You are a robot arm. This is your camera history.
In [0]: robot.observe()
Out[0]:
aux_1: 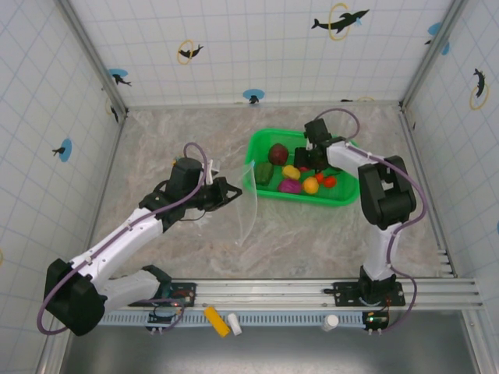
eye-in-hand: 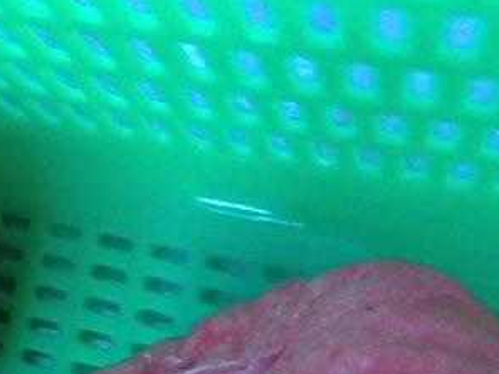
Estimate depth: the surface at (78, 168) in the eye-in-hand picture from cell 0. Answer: 129 mm
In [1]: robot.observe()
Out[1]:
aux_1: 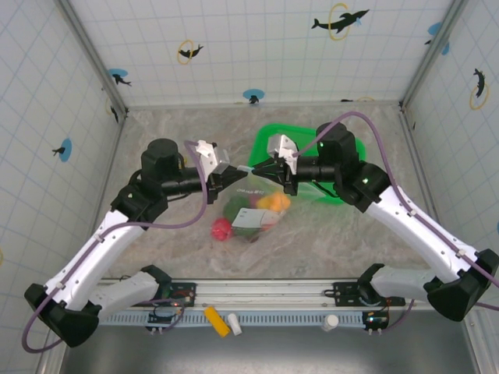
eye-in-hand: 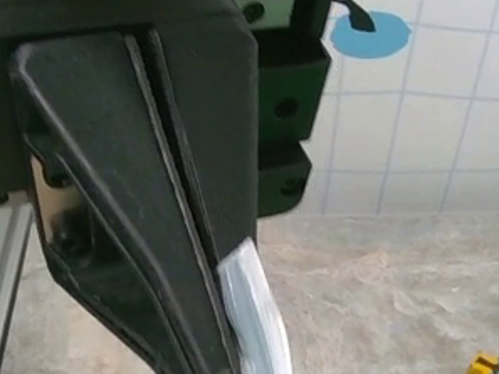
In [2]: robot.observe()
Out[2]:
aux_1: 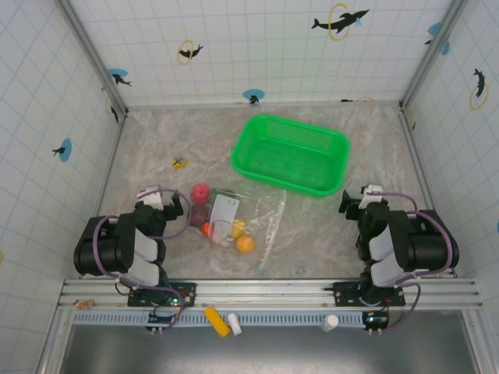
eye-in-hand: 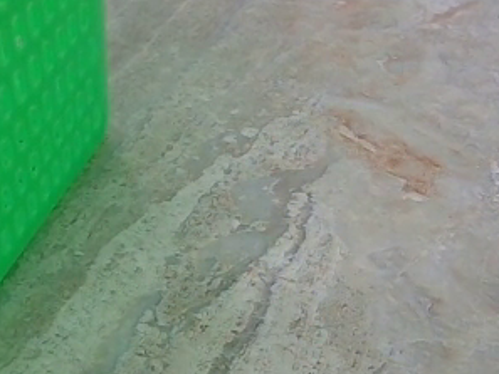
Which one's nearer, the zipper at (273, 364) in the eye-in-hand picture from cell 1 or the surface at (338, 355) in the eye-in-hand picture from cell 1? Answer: the zipper at (273, 364) in the eye-in-hand picture from cell 1
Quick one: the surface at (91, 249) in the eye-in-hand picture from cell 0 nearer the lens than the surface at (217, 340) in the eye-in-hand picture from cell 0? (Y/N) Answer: N
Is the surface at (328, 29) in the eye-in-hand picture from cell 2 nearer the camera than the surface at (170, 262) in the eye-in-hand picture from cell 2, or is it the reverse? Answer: the surface at (170, 262) in the eye-in-hand picture from cell 2
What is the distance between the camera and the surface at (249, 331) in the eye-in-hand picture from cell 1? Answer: 107 mm
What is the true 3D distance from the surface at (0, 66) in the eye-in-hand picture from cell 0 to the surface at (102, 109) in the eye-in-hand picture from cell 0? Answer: 17 mm
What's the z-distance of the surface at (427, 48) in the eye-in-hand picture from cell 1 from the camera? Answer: 714 mm
